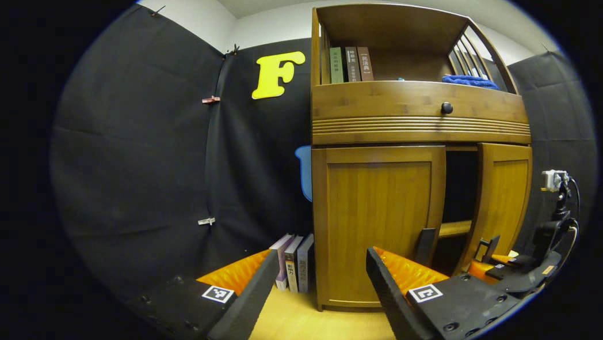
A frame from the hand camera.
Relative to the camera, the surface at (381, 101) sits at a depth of 32.7 cm.
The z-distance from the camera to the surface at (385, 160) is 33.1 cm.
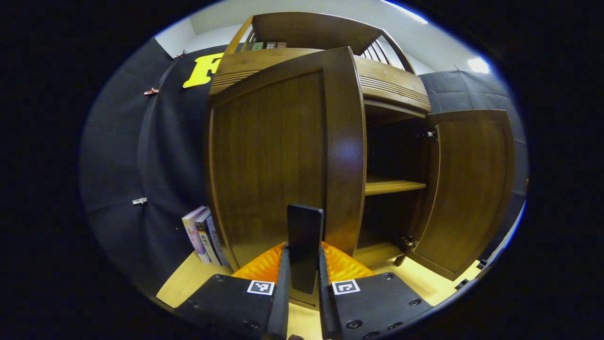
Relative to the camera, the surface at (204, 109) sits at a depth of 59.7 cm.
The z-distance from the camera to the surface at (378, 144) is 58.0 cm.
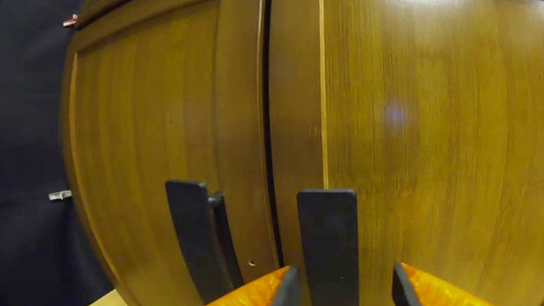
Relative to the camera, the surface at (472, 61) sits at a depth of 11.3 cm.
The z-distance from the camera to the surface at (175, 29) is 17.3 cm.
